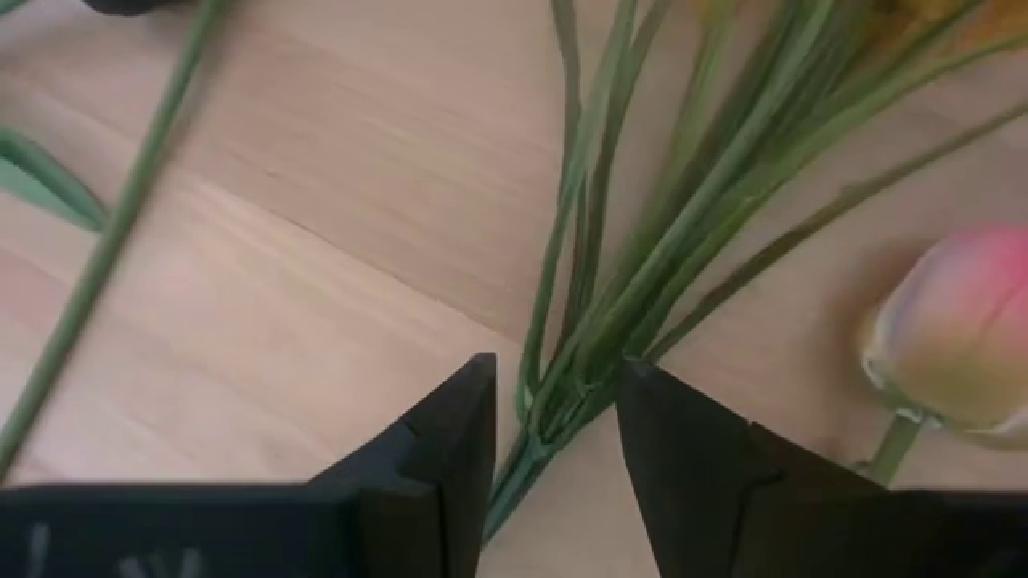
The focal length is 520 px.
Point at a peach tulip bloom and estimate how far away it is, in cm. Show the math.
Position in the image: (956, 345)
Endpoints: (943, 240), (943, 426)
Span in pixels = 426 − 240 = 186 px
True span ≈ 3.7 cm
Depth = focal length × true span ÷ span in pixels = 520 × 3.7 ÷ 186 = 10.3 cm
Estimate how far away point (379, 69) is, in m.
0.136
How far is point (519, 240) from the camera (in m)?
0.129
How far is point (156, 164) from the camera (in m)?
0.144
